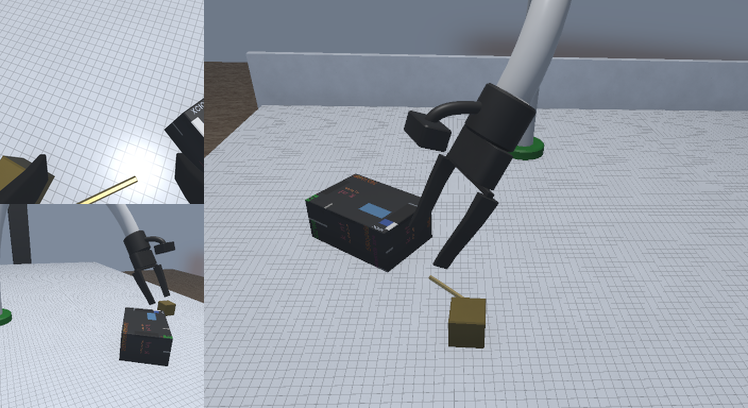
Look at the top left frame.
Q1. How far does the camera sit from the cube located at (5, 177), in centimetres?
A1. 15.7 cm

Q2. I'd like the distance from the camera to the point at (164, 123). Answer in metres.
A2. 0.199 m

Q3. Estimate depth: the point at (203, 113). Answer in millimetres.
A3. 135 mm

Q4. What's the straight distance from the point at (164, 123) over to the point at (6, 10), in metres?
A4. 0.268 m

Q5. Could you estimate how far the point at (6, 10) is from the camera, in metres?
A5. 0.275 m

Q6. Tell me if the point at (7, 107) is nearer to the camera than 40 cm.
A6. Yes

